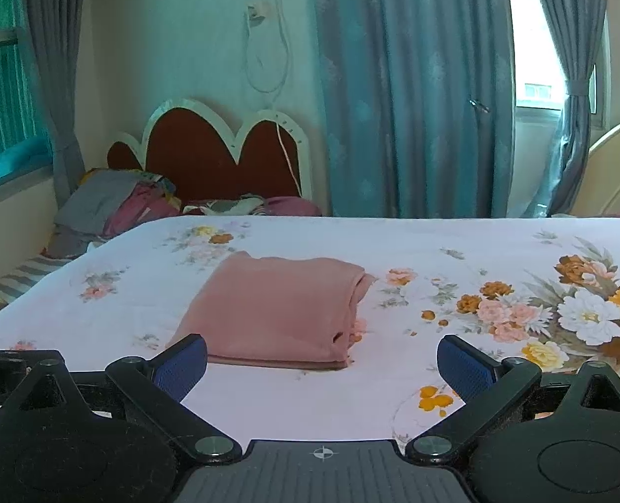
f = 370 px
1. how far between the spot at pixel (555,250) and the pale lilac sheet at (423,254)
Best guess: 28.2 cm.
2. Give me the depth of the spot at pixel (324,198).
Roughly 183.6 cm.
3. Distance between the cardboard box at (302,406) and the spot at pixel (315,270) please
I don't see the cardboard box anywhere in the frame.
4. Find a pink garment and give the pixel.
(281,311)
